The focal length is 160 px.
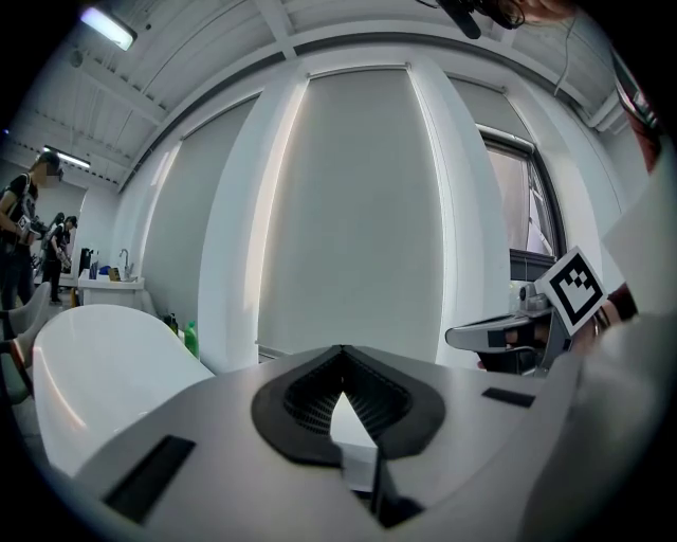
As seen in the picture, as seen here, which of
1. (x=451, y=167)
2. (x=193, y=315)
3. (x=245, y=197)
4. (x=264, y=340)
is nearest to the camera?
(x=451, y=167)

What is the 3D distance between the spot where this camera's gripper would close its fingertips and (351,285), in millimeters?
473

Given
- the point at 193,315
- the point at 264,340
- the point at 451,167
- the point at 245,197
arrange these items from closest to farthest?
the point at 451,167 < the point at 245,197 < the point at 264,340 < the point at 193,315

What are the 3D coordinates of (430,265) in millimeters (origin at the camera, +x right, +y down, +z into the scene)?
(328, -15, 529)

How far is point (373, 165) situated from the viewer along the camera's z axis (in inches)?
23.97

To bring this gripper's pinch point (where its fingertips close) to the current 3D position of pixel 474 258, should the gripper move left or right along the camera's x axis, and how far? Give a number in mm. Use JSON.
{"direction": "right", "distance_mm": 367}

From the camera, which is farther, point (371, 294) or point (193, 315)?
point (193, 315)

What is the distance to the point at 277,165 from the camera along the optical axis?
0.70 metres

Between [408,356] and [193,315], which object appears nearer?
[408,356]

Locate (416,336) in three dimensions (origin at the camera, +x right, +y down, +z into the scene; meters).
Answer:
(0.276, 0.239, 0.514)

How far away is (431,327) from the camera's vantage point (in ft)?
1.66

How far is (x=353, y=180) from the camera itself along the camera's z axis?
2.031ft

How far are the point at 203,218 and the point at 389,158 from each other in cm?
110.0

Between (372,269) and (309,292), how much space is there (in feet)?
0.85

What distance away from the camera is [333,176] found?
2.103 feet

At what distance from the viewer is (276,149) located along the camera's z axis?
669mm

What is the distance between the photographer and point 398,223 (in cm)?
56.6

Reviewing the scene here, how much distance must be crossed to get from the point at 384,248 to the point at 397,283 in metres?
0.13

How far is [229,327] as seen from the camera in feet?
1.70

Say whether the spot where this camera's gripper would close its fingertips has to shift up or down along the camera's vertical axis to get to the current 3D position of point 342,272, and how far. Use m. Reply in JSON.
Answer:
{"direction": "up", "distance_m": 0.041}

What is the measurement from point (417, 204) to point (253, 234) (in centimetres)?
67.2

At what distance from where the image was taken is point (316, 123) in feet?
2.31

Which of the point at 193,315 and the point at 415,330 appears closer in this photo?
the point at 415,330

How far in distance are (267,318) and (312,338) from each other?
0.736 feet

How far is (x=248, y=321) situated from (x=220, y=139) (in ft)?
4.62

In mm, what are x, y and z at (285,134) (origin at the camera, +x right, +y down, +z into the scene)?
(-295, -741, 703)

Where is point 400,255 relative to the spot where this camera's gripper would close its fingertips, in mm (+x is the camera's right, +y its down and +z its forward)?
(214, -103, 444)
